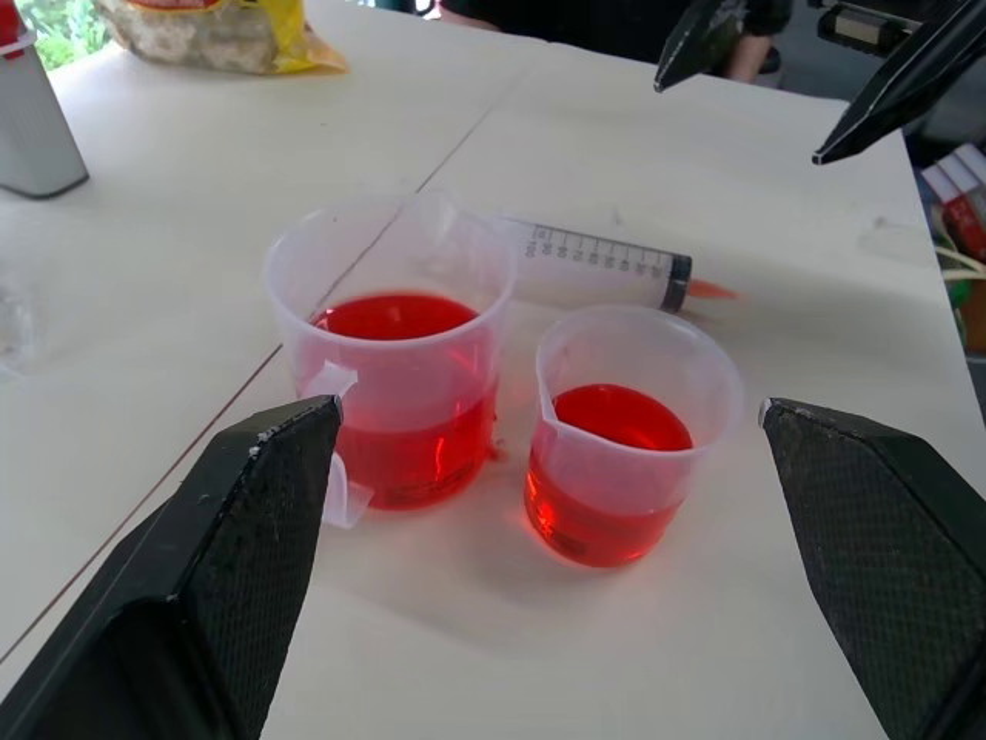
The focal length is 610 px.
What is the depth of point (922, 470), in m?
0.069
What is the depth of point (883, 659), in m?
0.070
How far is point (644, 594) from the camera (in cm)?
24.9
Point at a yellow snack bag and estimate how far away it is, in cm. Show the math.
Position in the image: (258, 37)
Edge pixels: (116, 37), (316, 37)
Apparent span = 316 - 116 = 200 px
Actual span: about 16.8 cm
Depth = focal length * actual span / apparent span = 610 * 16.8 / 200 = 51.2 cm
